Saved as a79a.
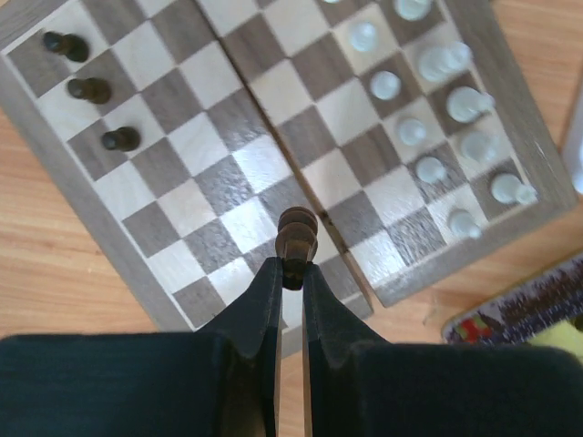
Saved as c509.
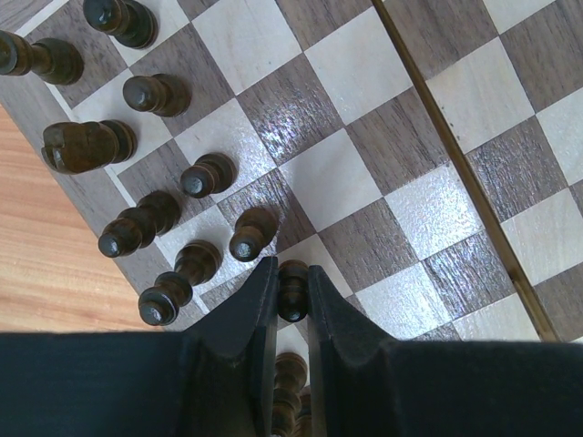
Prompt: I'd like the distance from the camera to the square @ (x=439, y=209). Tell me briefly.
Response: The square @ (x=439, y=209) sits about 15.1 centimeters away.

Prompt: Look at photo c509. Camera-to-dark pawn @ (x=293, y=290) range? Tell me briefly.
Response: Depth: 13.6 centimeters.

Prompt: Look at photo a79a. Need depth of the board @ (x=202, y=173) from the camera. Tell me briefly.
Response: Approximately 25.5 centimeters.

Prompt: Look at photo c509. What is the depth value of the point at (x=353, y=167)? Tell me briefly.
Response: Approximately 15.0 centimeters.

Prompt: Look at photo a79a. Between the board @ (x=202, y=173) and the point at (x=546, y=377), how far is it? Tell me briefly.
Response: Roughly 24.1 centimeters in a straight line.

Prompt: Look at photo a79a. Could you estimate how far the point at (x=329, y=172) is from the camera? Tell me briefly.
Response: 25.1 centimeters from the camera.

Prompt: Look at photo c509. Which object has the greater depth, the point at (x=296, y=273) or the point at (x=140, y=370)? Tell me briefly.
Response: Looks like the point at (x=296, y=273).

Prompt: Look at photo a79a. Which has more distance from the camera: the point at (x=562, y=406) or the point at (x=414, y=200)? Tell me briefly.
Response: The point at (x=414, y=200), it's more distant.

